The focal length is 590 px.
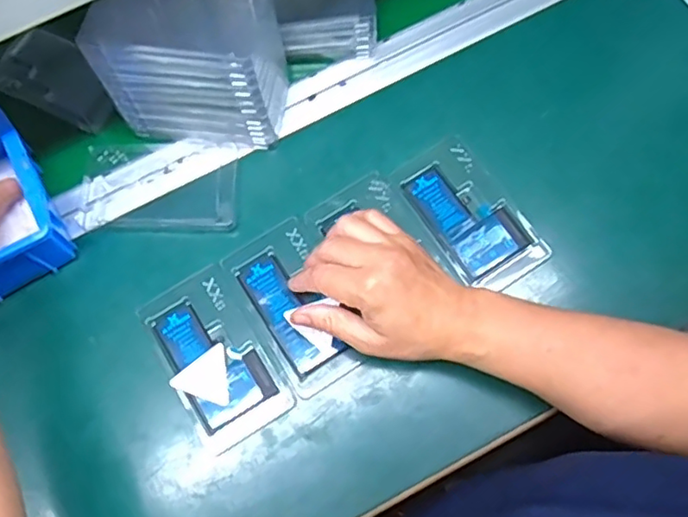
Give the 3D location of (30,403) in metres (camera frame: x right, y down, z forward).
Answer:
(-0.240, 0.111, 0.449)

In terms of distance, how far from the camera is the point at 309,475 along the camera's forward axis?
17.09 inches

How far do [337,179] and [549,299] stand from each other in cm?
19.2

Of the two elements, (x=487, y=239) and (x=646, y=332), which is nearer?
(x=646, y=332)

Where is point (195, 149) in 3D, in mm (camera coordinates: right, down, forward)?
(-127, -93, 506)

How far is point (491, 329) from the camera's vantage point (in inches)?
15.94

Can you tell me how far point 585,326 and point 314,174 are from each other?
0.24m

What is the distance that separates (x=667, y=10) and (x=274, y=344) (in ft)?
1.49

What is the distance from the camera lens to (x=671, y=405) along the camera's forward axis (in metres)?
0.39

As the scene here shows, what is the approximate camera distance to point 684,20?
53.9 cm

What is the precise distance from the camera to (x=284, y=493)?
1.412 feet

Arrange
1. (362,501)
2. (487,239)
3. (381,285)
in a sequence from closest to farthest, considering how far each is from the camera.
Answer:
(381,285) → (362,501) → (487,239)

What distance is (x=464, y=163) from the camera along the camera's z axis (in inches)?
19.36

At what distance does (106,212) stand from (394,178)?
0.24 metres

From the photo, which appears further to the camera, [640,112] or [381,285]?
[640,112]

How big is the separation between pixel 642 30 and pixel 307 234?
0.35 metres

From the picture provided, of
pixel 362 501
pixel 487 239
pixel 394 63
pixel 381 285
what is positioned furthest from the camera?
pixel 394 63

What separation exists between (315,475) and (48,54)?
0.43 meters

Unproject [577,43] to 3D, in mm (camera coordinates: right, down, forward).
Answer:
(209, -192, 540)

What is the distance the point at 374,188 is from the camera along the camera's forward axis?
0.48m

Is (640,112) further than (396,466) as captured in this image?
Yes

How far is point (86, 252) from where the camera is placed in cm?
47.3

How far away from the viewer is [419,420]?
0.44m
